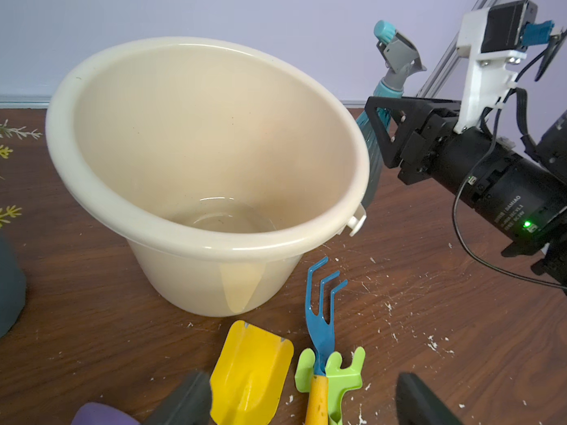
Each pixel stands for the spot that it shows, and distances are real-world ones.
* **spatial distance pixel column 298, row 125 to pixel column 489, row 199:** 189 millimeters.
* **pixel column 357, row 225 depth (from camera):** 192 millimeters.
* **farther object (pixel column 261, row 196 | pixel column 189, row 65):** Pixel column 261, row 196.
